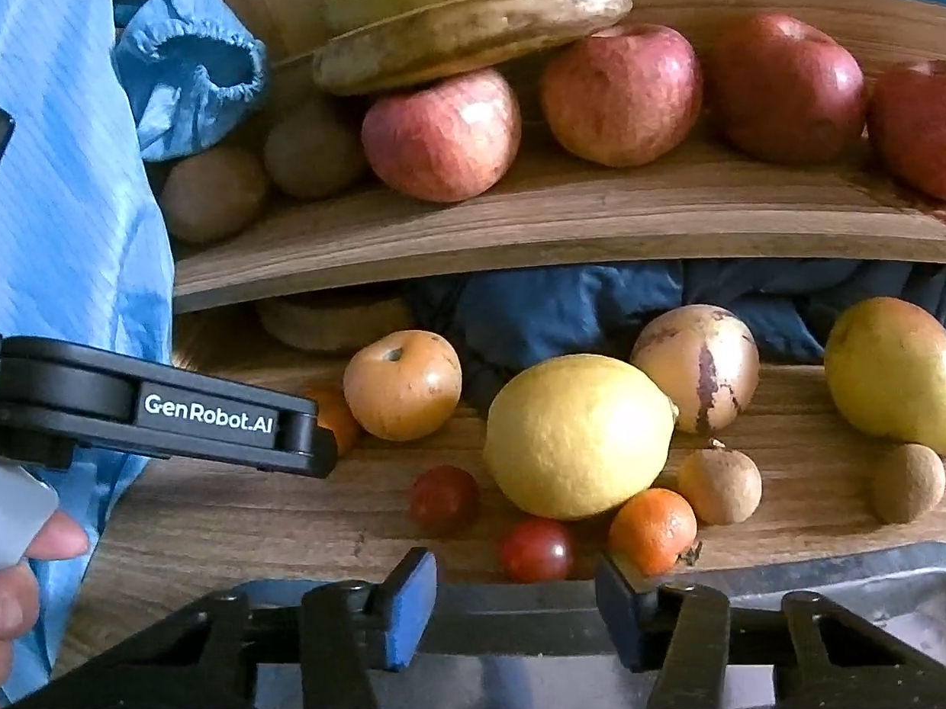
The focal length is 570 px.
[request] Put a dot at the midpoint of the lemon and the pear: is the lemon to the dot's right or left?
[reply] left
[request] If crop_x is updated from the pear's center x to the lemon's center x, does the crop move toward the right or left?
[reply] left
